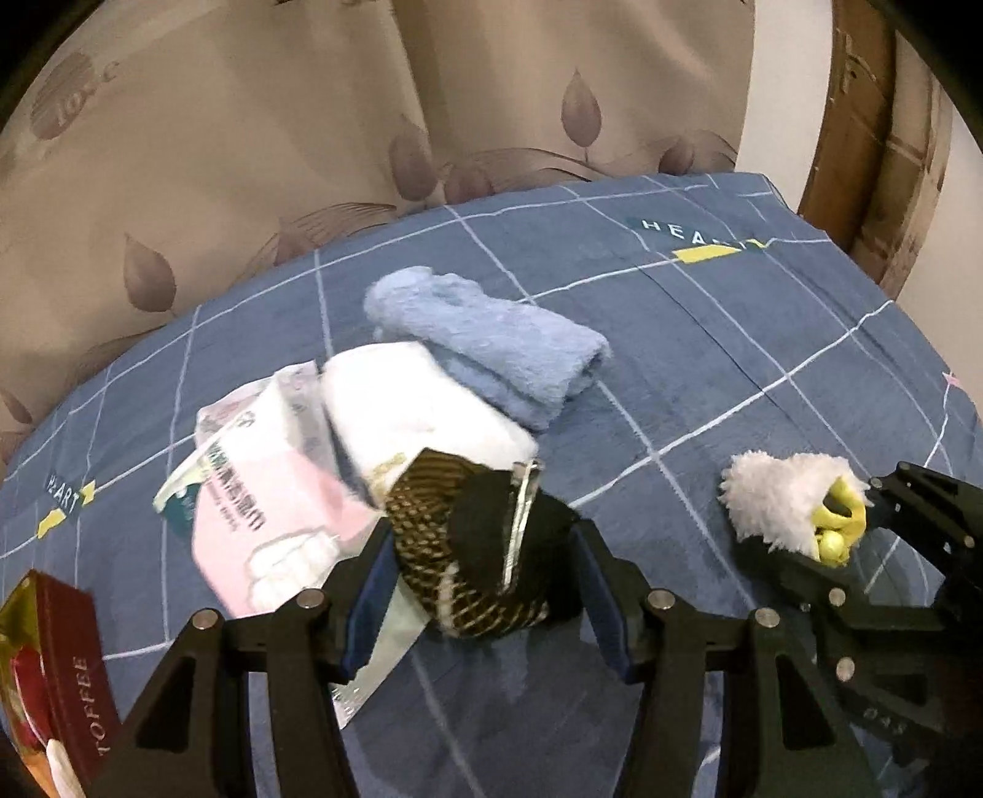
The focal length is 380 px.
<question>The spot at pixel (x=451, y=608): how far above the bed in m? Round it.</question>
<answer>Its height is 0.03 m.</answer>
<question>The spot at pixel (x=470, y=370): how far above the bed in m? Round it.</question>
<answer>Its height is 0.03 m.</answer>
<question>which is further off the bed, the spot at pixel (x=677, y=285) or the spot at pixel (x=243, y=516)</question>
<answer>The spot at pixel (x=243, y=516) is higher.</answer>
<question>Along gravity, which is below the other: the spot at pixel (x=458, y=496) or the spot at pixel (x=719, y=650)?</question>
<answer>The spot at pixel (x=458, y=496) is lower.</answer>
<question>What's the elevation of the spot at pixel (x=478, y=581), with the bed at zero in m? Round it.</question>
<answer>It's 0.03 m up.</answer>
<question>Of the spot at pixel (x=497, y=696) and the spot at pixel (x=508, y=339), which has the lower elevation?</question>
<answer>The spot at pixel (x=497, y=696) is lower.</answer>
